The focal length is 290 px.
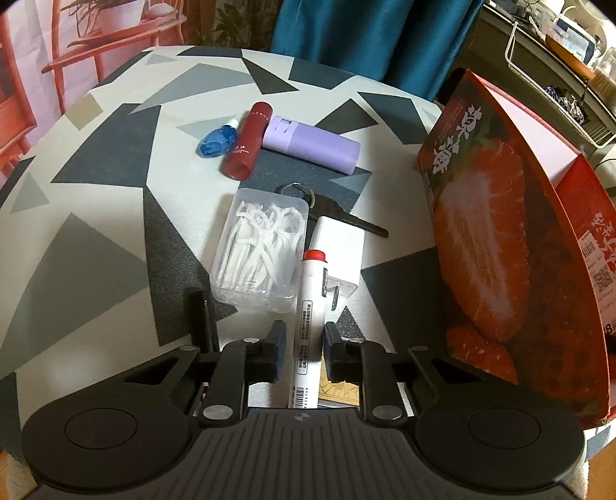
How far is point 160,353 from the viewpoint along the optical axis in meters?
0.147

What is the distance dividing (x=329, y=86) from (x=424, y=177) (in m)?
0.193

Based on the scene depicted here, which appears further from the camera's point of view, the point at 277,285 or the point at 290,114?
the point at 290,114

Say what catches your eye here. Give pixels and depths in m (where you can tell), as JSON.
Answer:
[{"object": "patterned desk", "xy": [95, 246], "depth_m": 0.168}, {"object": "white charger", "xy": [340, 250], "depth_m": 0.182}, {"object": "white marker", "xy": [310, 327], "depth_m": 0.131}, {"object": "red tube", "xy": [248, 140], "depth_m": 0.221}, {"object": "black key", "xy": [346, 220]}]

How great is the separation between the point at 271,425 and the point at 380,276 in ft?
0.542

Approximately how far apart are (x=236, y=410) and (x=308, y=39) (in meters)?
0.510

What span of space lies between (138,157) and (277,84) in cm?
20.4

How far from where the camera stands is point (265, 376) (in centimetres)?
9.4

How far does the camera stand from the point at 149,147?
0.223 metres

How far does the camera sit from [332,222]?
191mm

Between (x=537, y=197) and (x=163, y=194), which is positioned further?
(x=163, y=194)

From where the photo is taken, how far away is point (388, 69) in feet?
1.373

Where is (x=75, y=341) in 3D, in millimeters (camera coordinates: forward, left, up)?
(134, 143, -52)

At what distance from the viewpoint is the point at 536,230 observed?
11.8 centimetres

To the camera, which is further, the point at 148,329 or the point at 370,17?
the point at 370,17

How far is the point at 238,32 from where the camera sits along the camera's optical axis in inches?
29.89

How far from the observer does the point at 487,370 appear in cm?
13.6

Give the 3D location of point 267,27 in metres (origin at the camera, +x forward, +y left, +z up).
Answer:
(0.820, 0.132, 0.876)
